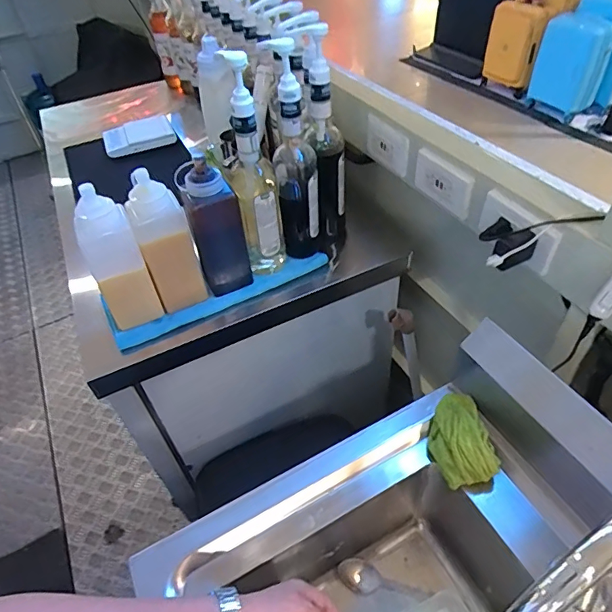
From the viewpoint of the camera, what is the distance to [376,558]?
2.300 ft

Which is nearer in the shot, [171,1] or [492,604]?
[492,604]

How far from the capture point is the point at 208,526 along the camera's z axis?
1.831 ft

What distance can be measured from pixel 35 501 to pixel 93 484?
910 millimetres

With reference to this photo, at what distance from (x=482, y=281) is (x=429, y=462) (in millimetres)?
445

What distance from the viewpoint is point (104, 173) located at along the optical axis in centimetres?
133.0

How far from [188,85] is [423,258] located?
1054 millimetres

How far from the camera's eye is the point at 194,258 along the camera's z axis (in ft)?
2.512

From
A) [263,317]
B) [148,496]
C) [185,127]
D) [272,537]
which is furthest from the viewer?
[185,127]

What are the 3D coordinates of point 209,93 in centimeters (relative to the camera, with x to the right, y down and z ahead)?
(-22.1, -48.5, 104.2)

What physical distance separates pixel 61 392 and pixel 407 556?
1445 mm

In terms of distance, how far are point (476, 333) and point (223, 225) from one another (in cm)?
42.6

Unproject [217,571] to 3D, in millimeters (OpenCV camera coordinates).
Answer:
(-99, 297, 529)

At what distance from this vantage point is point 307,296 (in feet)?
2.721

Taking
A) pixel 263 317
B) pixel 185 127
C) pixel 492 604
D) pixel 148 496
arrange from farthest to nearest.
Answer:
pixel 185 127 > pixel 263 317 > pixel 148 496 > pixel 492 604

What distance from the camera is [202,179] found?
699 millimetres

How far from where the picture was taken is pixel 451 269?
0.942 meters

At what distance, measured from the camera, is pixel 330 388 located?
1081mm

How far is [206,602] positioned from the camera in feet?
1.408

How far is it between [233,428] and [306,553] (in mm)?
456

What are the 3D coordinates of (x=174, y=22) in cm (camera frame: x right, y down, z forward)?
(-40.9, -88.4, 141.1)

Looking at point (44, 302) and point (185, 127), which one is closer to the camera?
point (185, 127)

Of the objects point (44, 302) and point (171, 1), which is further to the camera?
point (44, 302)
